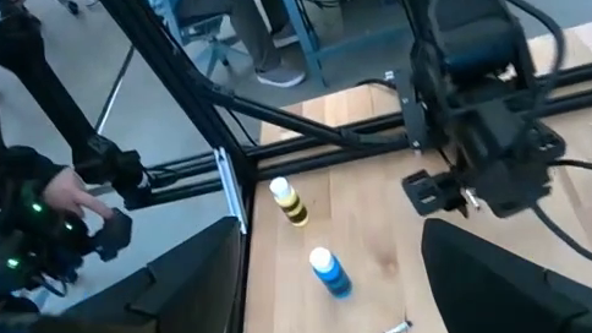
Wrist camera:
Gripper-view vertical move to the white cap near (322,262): Down
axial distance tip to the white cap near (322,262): 0.324 meters
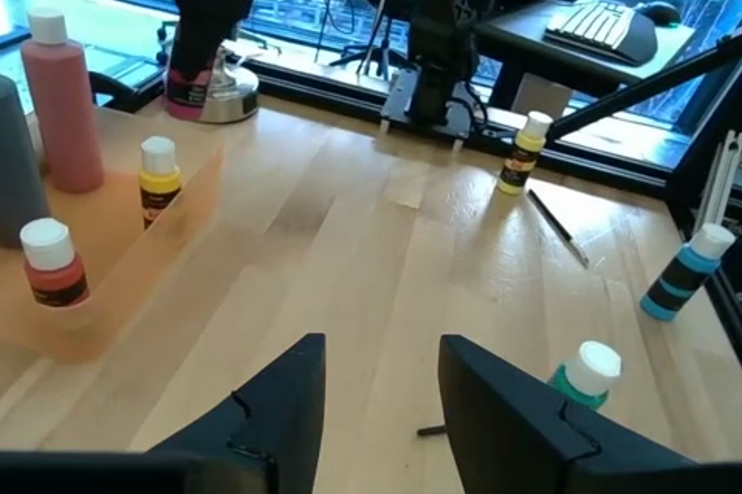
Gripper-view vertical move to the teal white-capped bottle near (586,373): Down
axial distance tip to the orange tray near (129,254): 0.245 meters
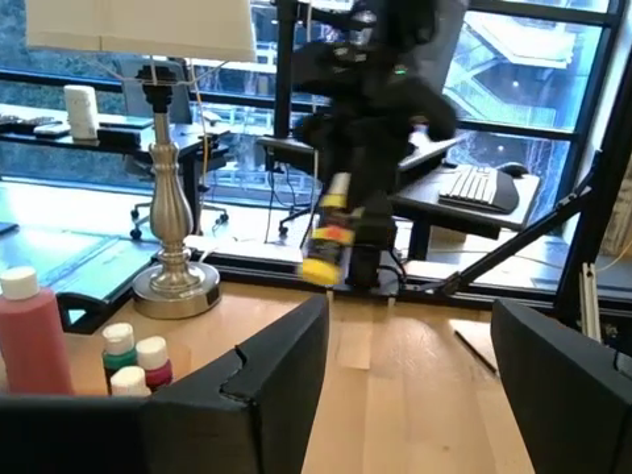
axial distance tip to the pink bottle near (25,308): 0.249 meters
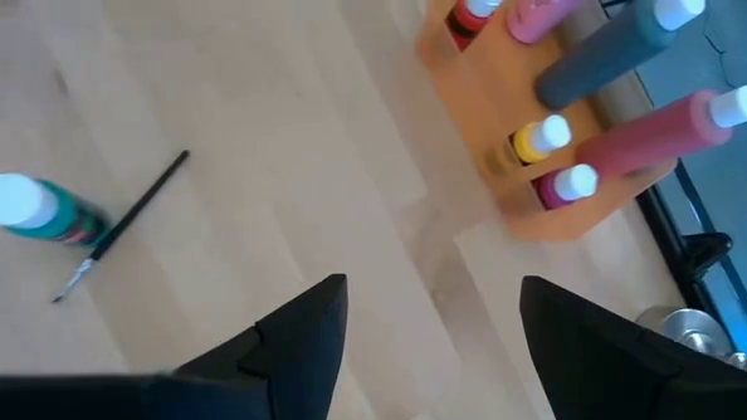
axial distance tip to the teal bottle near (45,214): 0.111 meters
